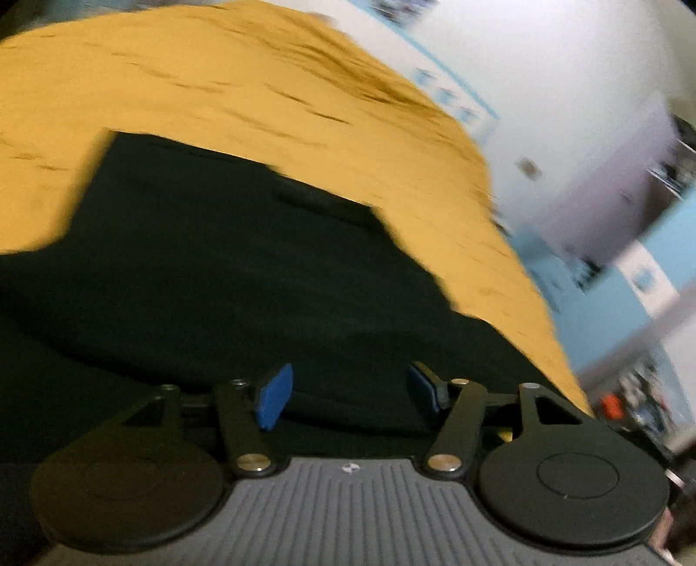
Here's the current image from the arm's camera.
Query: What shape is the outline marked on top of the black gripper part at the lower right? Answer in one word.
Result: Oval
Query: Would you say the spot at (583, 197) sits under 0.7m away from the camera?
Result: no
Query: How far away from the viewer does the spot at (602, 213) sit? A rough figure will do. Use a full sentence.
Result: Relative to the camera, the spot at (602, 213) sits at a depth of 1.5m.
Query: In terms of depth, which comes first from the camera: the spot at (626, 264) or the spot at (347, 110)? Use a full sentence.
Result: Of the spot at (626, 264) and the spot at (347, 110), the lower depth value goes to the spot at (347, 110).
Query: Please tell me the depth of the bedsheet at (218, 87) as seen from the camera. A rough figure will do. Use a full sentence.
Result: The bedsheet at (218, 87) is at a depth of 0.5m.
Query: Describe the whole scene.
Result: A black garment is spread out on a yellow-orange cloth that looks like a bed covering. A gripper with black parts and a ridged grey body is at the bottom of the view. The background has pale walls, light blue surfaces and some blurry clutter on the right.
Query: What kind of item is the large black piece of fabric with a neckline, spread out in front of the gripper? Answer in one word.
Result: Shirt
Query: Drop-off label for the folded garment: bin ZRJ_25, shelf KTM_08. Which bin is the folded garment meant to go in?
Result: Bin ZRJ_25
